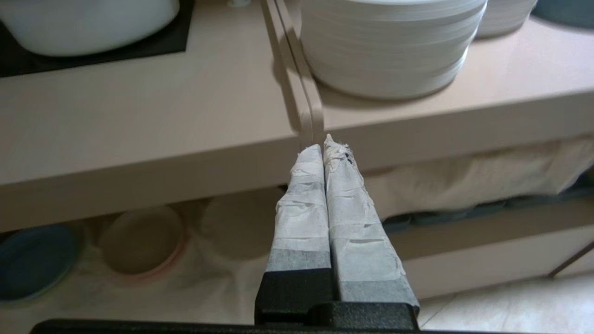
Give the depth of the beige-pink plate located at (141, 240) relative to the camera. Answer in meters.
0.751 metres.
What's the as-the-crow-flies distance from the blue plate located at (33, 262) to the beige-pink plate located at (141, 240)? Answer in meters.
Around 0.262 metres.
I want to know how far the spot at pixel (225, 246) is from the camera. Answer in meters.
Roughly 0.726 metres.
